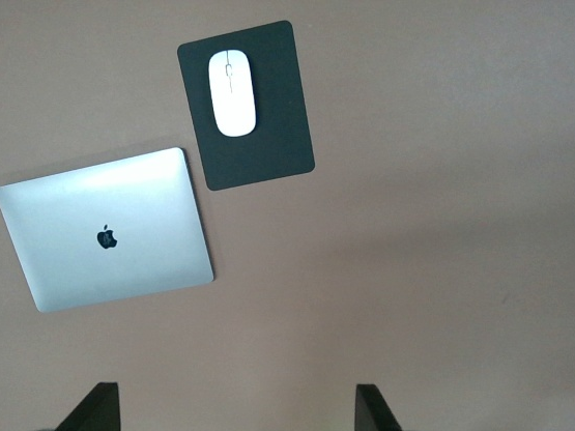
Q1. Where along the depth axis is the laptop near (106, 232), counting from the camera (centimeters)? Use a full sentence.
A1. Along the camera's viewing axis, the laptop near (106, 232) is 62.5 centimeters out.

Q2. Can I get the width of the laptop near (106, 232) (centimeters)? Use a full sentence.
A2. The real width of the laptop near (106, 232) is roughly 21.2 centimeters.

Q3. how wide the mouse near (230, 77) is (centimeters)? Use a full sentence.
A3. Edge to edge, the mouse near (230, 77) spans 5.8 centimeters.

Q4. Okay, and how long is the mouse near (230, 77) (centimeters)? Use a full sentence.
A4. The real-world length of the mouse near (230, 77) comes to approximately 11.5 centimeters.

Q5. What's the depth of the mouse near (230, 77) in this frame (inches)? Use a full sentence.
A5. Measured from the camera, the mouse near (230, 77) is 21.7 inches away.

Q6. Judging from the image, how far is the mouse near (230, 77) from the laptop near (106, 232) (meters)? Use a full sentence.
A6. Taking depth into account, the mouse near (230, 77) and the laptop near (106, 232) are 0.300 meters apart.

